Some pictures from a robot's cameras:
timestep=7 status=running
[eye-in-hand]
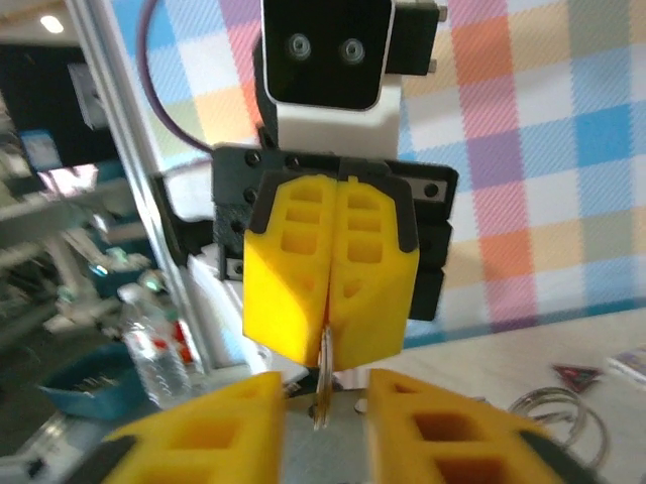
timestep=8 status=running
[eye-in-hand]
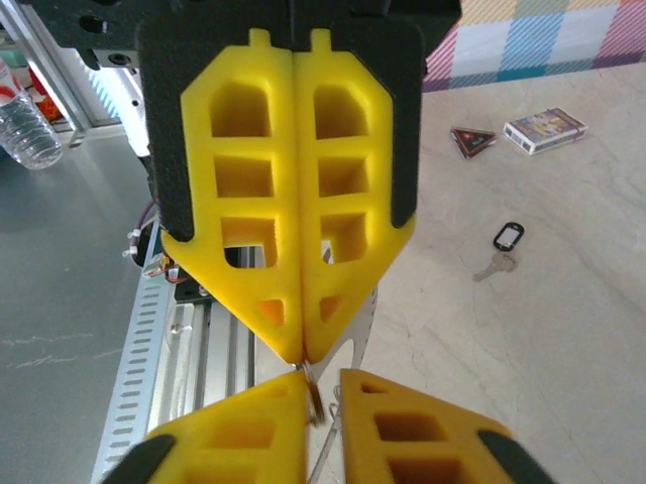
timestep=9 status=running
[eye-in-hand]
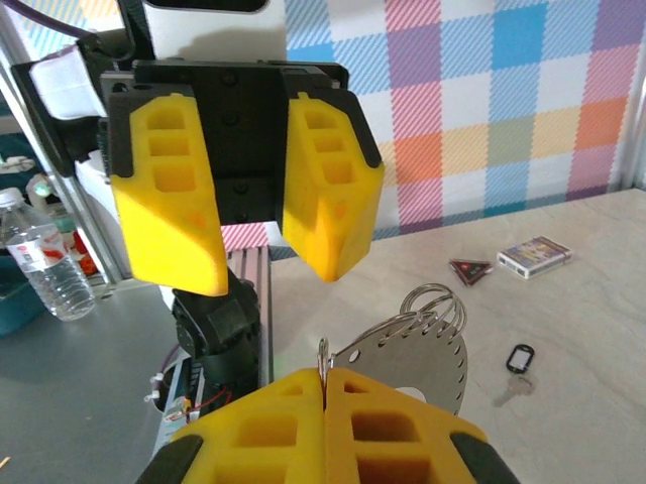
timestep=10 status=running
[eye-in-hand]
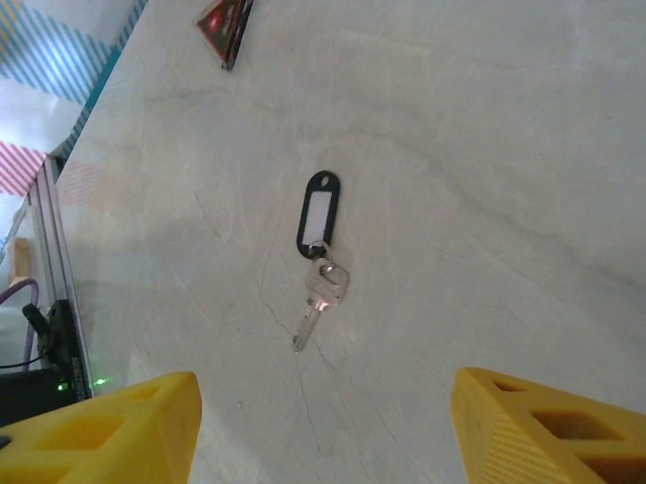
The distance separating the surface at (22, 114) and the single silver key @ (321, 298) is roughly 18.7 inches.
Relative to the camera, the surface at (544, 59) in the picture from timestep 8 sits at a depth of 27.4 inches.
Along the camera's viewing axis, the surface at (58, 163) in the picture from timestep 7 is 29.4 inches out.
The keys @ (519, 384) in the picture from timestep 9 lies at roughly 16.9 inches from the camera.
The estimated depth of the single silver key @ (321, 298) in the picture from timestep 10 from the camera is 8.2 inches.
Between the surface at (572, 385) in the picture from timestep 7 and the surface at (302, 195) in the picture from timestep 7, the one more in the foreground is the surface at (302, 195) in the picture from timestep 7.
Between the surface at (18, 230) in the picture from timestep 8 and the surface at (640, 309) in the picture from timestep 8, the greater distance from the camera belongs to the surface at (18, 230) in the picture from timestep 8.
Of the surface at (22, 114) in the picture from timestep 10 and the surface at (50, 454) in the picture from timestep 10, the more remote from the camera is the surface at (22, 114) in the picture from timestep 10.
